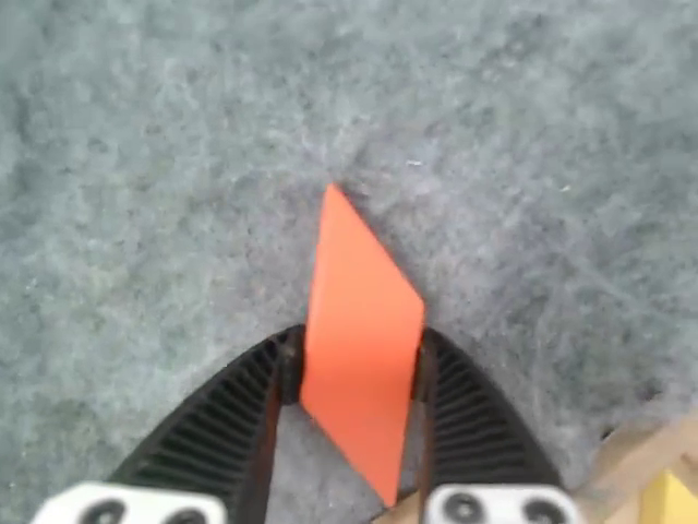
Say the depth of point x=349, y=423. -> Around 112 millimetres.
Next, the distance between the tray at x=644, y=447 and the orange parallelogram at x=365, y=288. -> Around 87 millimetres.
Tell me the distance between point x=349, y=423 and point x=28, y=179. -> Around 93 millimetres.
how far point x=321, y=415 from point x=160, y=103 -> Around 80 millimetres.
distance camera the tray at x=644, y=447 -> Around 130 millimetres.
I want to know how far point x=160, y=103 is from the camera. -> Around 113 millimetres.
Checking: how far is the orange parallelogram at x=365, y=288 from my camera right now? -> Around 110 millimetres.
